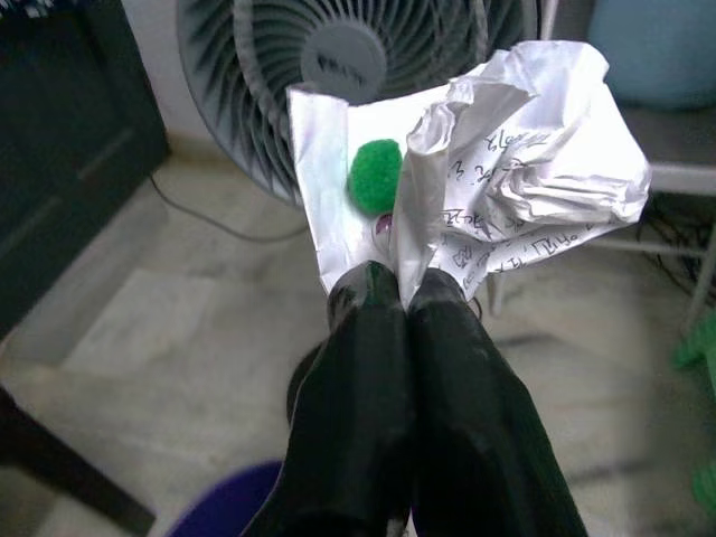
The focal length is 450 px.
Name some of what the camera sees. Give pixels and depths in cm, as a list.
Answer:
- small green pompom (374, 169): 11.7 cm
- crumpled white paper (503, 167): 10.5 cm

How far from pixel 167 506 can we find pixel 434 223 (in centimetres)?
85.1

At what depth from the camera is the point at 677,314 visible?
950 mm

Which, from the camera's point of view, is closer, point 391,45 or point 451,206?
point 451,206

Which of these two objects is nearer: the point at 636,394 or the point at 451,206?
the point at 451,206

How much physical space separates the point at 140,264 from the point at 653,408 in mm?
1122

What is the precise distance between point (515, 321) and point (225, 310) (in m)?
0.616

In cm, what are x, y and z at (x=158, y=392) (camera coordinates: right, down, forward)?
(-37.9, 24.5, 86.9)

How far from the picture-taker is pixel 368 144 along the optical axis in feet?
0.399

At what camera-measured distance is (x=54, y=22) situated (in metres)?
0.949

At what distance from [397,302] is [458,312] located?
0.034ft

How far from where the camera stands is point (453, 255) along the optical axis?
0.118 metres

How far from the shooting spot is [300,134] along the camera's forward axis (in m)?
0.122

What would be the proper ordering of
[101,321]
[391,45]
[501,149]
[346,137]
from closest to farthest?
[501,149]
[346,137]
[391,45]
[101,321]

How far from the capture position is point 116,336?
0.947 metres

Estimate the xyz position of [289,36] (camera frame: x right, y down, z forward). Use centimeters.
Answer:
(-4.9, -16.7, 33.3)

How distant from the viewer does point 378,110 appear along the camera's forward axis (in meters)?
0.134

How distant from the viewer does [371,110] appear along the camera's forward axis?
134 mm
